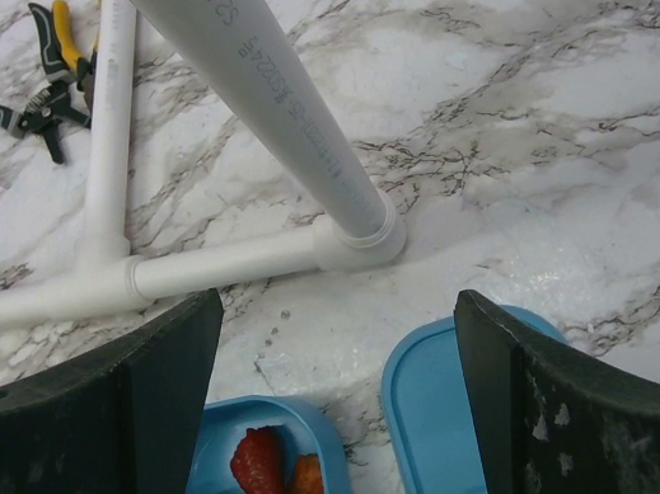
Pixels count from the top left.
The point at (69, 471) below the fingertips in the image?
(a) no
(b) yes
b

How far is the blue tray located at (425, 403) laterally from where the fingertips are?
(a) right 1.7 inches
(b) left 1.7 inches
a

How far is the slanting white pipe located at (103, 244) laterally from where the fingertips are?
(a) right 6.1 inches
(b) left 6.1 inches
b

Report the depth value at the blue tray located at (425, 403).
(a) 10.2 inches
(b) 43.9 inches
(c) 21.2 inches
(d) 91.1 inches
a

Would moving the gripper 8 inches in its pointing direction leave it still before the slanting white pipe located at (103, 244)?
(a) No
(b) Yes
a

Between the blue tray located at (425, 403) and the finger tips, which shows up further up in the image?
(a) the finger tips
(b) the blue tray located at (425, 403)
a

